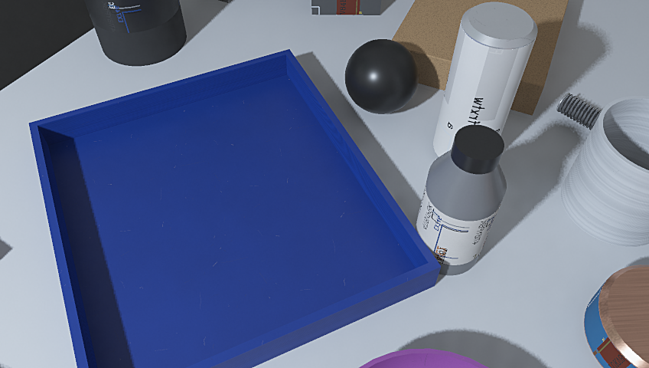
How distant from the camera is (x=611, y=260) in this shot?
0.42 metres

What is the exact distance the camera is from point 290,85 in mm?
542

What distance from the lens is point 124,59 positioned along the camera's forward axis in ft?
1.83

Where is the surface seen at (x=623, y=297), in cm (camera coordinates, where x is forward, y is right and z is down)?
(36.4, 19.6, 7.4)

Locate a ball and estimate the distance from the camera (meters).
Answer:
[381, 76], 0.472 meters

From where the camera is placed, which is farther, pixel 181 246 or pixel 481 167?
pixel 181 246

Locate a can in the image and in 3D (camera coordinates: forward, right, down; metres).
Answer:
[484,70], at (0.393, 0.113, -0.080)

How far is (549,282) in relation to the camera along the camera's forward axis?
410mm

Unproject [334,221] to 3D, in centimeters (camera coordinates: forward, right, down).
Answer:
(43.9, 0.8, 3.0)

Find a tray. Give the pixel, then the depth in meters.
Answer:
(219,221), 0.439 meters

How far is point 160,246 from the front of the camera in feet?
1.39

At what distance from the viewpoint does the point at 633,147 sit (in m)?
0.46

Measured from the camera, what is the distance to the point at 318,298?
397mm

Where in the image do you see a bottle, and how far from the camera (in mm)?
[462, 198], 349 mm

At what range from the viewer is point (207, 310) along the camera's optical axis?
0.39 m

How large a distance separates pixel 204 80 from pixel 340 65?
140 mm

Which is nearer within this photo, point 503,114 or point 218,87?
point 503,114

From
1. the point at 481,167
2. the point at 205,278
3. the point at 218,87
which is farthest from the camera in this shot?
the point at 218,87

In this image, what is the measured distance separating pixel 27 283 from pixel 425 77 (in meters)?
0.39

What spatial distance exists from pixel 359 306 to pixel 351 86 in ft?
0.67

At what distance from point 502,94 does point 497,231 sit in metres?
0.11
